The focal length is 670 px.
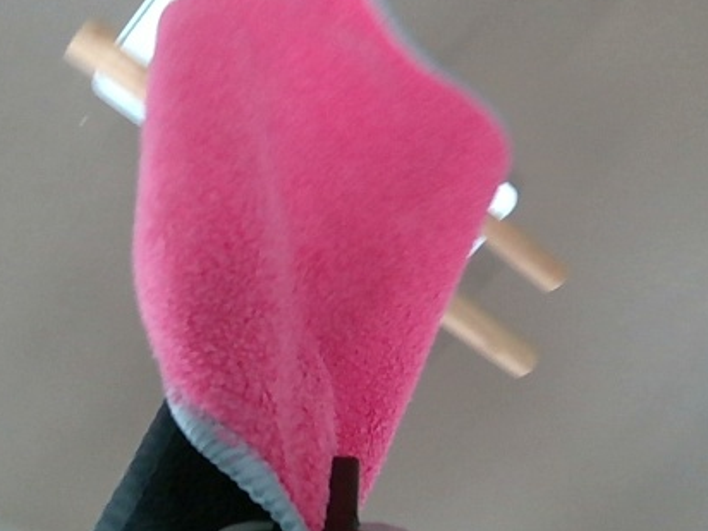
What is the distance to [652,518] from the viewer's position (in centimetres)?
54.9

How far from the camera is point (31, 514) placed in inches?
17.38

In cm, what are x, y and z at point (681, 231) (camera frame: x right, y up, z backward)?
(22.6, 2.4, -45.4)

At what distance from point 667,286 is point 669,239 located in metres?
0.04

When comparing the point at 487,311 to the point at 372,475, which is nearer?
the point at 372,475

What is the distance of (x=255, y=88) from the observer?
19.5 centimetres

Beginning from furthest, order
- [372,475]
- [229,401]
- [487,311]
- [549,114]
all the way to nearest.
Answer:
[487,311], [549,114], [372,475], [229,401]

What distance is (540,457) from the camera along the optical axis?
0.50m

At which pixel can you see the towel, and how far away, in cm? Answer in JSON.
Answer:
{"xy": [311, 219], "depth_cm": 18.8}

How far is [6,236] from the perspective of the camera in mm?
374

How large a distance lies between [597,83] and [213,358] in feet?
1.14

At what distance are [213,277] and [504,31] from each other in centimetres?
29.7

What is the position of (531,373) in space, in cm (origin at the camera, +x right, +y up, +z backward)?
(12.6, -7.7, -47.3)

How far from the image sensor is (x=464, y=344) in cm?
45.4

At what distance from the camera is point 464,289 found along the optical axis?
0.44m

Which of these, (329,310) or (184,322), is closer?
(184,322)

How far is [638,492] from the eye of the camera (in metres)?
0.54

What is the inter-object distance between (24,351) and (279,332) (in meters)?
0.31

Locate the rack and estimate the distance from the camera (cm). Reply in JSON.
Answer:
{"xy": [518, 258], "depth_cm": 32.3}
